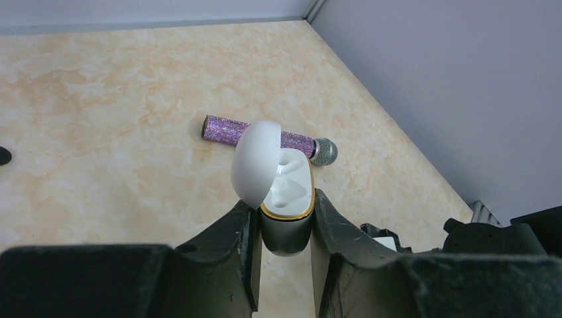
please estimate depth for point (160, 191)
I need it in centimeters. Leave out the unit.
36.2

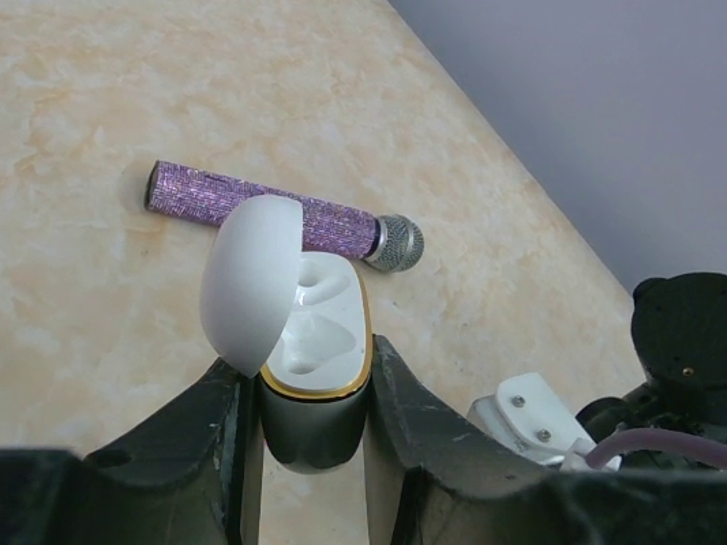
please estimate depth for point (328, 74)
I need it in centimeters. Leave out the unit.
64.9

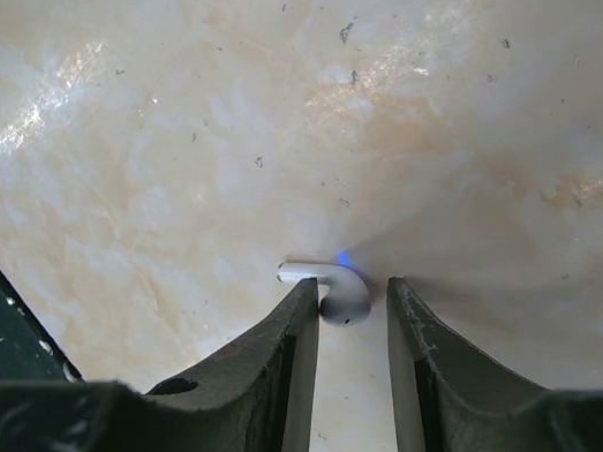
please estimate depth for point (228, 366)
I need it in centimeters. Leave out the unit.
8.5

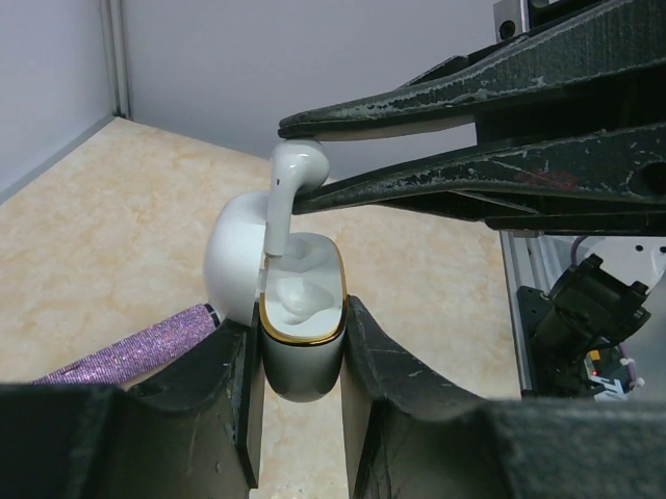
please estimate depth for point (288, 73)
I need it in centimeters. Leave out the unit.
75.1

